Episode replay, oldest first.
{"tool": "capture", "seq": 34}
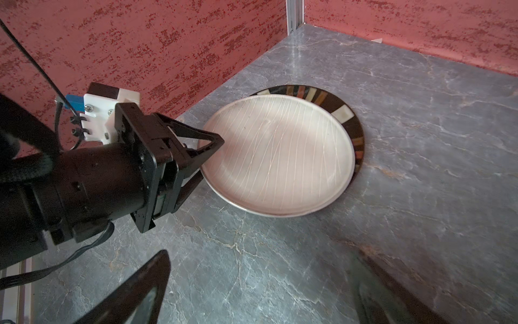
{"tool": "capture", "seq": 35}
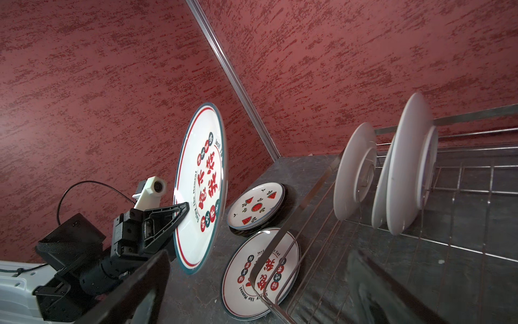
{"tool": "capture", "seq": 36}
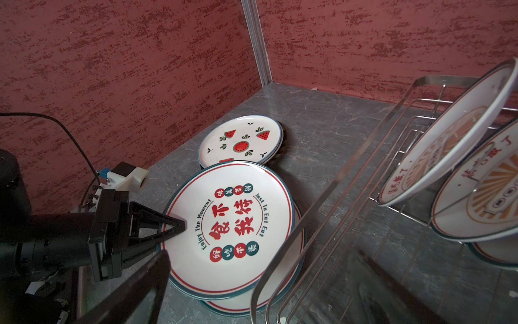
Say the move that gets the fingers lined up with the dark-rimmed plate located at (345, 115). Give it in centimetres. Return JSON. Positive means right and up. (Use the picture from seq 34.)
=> {"right_cm": 13.8, "up_cm": 1.7}
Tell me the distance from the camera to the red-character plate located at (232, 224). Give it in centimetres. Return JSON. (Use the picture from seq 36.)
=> {"answer_cm": 28.4}
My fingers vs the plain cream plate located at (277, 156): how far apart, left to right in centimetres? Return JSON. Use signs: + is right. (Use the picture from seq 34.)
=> {"right_cm": 3.4}
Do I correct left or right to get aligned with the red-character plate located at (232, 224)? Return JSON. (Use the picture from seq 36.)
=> {"answer": "left"}
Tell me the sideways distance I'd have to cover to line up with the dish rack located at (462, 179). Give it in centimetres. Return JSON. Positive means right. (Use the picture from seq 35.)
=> {"right_cm": 38.3}
